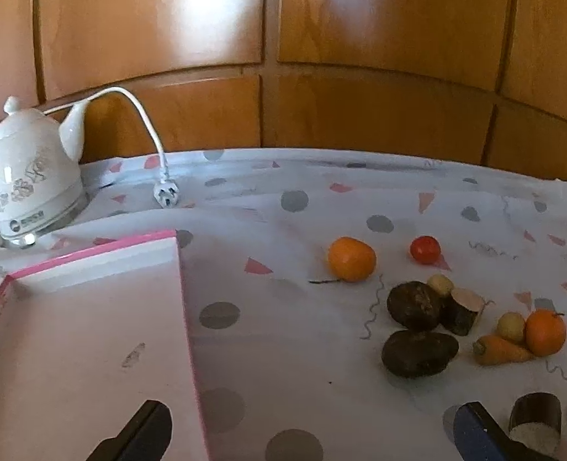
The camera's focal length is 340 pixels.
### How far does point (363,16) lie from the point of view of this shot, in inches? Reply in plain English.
About 16.8 inches.

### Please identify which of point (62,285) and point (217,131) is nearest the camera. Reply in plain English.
It's point (62,285).

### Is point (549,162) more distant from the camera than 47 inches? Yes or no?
no

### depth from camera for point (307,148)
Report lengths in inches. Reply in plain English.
The camera is 21.0 inches from point (307,148).

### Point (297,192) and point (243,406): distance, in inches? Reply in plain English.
Somewhere around 10.2 inches.

